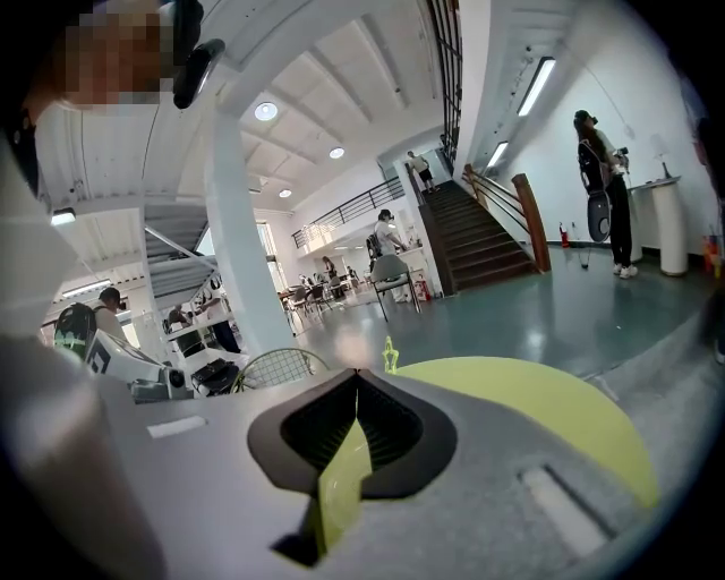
### i need the depth for the point at (341, 164)
Tell me briefly.
Roughly 6.08 meters.

### Do you think the stairs at pixel (482, 232) or the point at (286, 137) is closer to the camera? Tell me briefly.
Going with the stairs at pixel (482, 232).

### Depth to the point at (225, 283), please. Tell me briefly.
Its depth is about 0.88 meters.

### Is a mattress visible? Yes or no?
no

